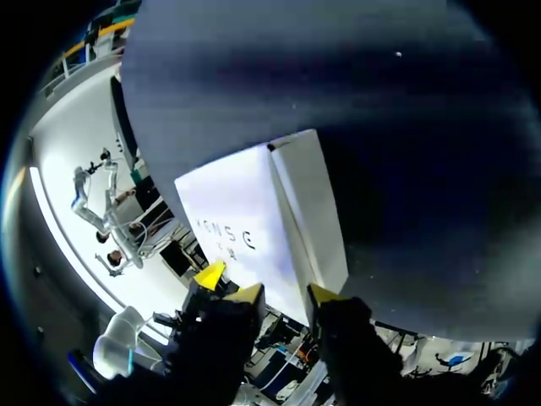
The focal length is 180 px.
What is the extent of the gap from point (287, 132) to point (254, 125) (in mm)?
32

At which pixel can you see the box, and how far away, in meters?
(244,211), 0.114 meters

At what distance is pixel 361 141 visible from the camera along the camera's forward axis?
0.283 ft

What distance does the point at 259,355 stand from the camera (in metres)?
4.26

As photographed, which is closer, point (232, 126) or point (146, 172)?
point (232, 126)

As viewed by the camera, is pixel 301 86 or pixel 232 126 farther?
pixel 232 126

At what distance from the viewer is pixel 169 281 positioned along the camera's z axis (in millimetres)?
2746

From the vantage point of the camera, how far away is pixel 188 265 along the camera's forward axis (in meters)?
1.75

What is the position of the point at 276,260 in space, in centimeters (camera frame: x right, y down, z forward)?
(-0.4, 2.9, 11.6)

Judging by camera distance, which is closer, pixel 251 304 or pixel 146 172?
pixel 251 304

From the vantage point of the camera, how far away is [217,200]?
0.14 meters

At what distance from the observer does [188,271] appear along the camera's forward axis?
3007 mm

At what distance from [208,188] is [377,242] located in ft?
0.47

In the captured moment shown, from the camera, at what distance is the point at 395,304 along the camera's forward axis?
14.6 centimetres

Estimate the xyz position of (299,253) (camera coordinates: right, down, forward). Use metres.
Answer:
(0.010, 0.022, 0.107)

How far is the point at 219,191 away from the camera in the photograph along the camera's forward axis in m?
0.13

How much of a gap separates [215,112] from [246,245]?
0.416 ft

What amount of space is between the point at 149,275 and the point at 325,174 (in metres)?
3.58
